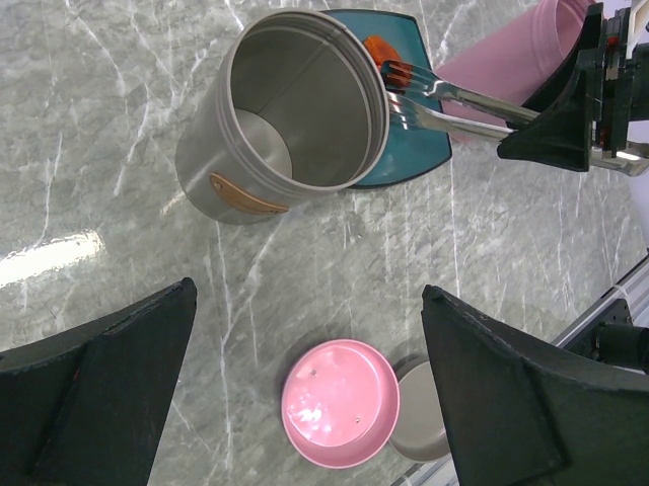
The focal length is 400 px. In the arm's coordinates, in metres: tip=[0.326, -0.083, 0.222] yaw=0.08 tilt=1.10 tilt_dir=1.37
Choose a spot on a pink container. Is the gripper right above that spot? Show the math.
Pink container: pixel (505, 66)
Spot straight below the gripper: (197, 296)
Offset right in the image ≈ 0.269 m
Offset up in the image ≈ 0.236 m
Image right, in the arm's axes = (cos(yaw), sin(yaw)) = (cos(0.08), sin(0.08)) = (0.997, 0.080)
Image up, in the arm's axes = (-sin(yaw), cos(yaw)) = (-0.080, 0.997)
Move = offset right * image right + offset up * image up = 0.269 * (0.997, 0.080) + 0.236 * (-0.080, 0.997) = (0.249, 0.257) m
Goal = tip + move = (0.326, -0.083) + (0.249, 0.257) = (0.575, 0.174) m
Distance to move = sqrt(0.249^2 + 0.257^2) = 0.358 m
Lined up (within 0.02 m)? 0.358 >= 0.02, so no
